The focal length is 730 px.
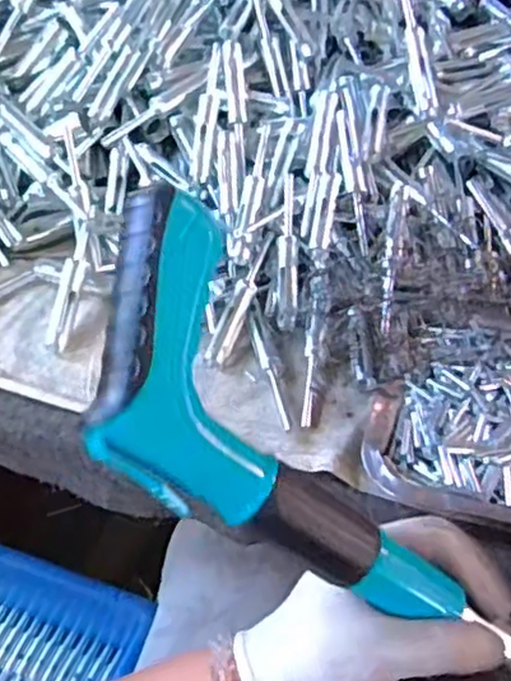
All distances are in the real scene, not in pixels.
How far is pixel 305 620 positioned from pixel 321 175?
392mm

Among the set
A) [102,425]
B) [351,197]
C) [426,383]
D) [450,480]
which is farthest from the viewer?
[351,197]

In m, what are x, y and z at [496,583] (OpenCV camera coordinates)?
(0.121, 0.122, 0.362)

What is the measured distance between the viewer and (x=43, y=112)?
684mm

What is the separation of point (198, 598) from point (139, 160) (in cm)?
37.5

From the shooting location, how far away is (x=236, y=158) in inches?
25.46

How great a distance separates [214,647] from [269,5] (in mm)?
558

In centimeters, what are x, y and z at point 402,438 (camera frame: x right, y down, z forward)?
(10.3, 6.9, 51.0)

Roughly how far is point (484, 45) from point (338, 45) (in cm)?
13.7

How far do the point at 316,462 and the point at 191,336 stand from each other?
0.757 ft

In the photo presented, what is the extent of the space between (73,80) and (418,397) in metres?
0.429

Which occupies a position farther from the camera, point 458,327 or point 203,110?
point 203,110

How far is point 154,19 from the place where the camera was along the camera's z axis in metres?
0.683

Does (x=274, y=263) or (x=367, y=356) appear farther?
(x=274, y=263)

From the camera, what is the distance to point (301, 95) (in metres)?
0.687

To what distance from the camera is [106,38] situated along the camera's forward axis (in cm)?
68.0

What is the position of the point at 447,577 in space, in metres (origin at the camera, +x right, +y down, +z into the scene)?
(0.093, 0.114, 0.348)

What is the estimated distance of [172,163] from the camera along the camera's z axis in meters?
0.674

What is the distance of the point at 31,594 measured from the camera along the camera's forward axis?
2.368 feet

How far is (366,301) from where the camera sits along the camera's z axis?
1.877ft

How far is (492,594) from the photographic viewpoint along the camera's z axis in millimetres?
357

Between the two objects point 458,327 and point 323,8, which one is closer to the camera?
point 458,327

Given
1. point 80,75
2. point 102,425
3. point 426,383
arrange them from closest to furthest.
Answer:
1. point 102,425
2. point 426,383
3. point 80,75
